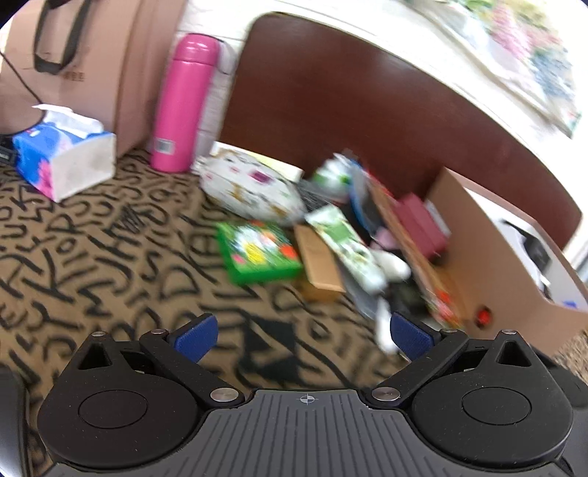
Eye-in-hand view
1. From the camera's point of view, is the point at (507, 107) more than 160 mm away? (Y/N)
Y.
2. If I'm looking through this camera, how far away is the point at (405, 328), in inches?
4.6 in.
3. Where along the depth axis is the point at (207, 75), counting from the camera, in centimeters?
29.6 cm.
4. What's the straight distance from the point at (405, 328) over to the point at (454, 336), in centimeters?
3.2 cm.
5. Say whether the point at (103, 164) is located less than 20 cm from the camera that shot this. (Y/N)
N.
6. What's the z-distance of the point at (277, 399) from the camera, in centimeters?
5.6 cm.
